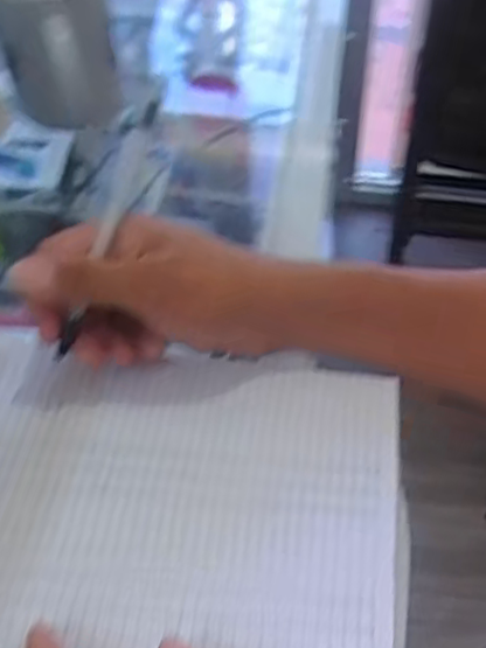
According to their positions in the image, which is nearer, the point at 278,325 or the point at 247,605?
the point at 247,605

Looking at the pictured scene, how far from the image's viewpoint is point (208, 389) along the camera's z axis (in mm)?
423

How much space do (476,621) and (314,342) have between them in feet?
3.737

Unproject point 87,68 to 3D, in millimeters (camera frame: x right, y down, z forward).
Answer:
(-99, -163, 529)

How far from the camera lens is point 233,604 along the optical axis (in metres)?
0.338

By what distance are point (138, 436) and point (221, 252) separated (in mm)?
105

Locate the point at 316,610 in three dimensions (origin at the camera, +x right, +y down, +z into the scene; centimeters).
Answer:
(3.3, 13.2, 33.4)

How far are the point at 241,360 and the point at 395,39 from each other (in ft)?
7.191

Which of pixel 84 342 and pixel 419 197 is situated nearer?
pixel 84 342

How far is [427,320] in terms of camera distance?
0.417 metres

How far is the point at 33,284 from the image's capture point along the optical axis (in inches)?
15.04

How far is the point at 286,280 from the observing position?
408 millimetres

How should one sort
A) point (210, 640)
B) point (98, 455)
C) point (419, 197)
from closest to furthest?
point (210, 640), point (98, 455), point (419, 197)

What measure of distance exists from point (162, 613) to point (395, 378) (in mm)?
184

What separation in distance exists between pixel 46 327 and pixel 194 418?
0.290 feet

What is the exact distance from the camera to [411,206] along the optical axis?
1760 millimetres

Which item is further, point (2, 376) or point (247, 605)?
point (2, 376)

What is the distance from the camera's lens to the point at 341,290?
415mm

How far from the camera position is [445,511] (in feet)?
4.958

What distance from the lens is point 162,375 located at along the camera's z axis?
0.425m

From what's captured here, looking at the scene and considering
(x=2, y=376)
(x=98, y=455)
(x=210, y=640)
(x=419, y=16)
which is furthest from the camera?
(x=419, y=16)

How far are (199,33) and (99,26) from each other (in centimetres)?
70.0

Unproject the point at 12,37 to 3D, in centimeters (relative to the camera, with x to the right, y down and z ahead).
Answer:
(-14.5, -18.0, 52.8)
